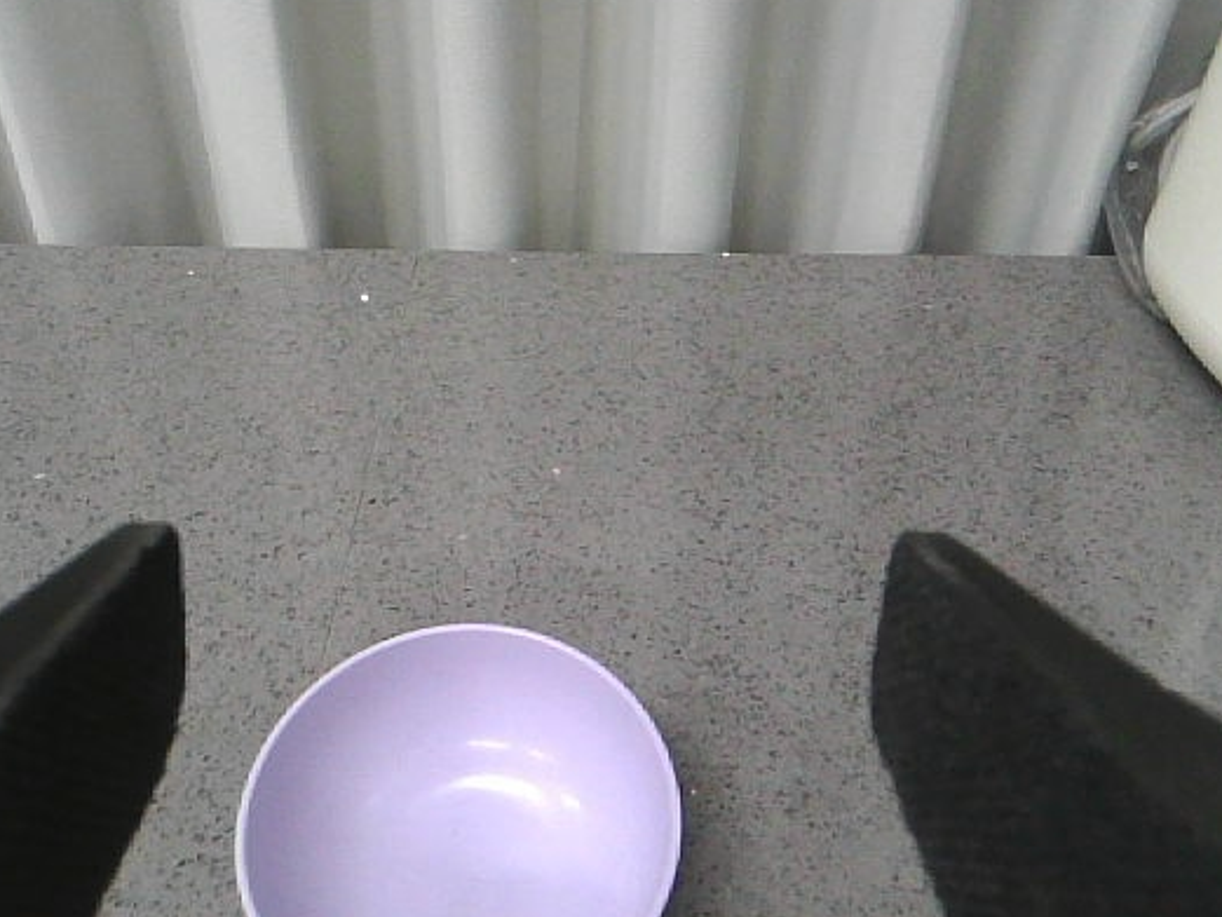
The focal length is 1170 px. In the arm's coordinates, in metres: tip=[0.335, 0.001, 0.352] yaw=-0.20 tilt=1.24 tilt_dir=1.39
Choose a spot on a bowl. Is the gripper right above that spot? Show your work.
Bowl: pixel (465, 770)
Going straight down, the gripper lands: below the picture
Gap right in the picture ≈ -0.030 m
Gap up in the picture ≈ 0.141 m
Picture right, in the arm's axes = (cos(yaw), sin(yaw)) = (cos(-0.20), sin(-0.20)) = (0.980, -0.199)
Picture up, in the arm's axes = (-sin(yaw), cos(yaw)) = (0.199, 0.980)
Move = gap right × picture right + gap up × picture up = -0.030 × (0.980, -0.199) + 0.141 × (0.199, 0.980) = (-0.001, 0.144) m
Target = tip + move = (0.335, 0.001) + (-0.001, 0.144) = (0.334, 0.145) m
Distance to move = √((-0.001)² + 0.144²) = 0.144 m
Lined up (within 0.02 m)? 0.144 ≥ 0.02, so no
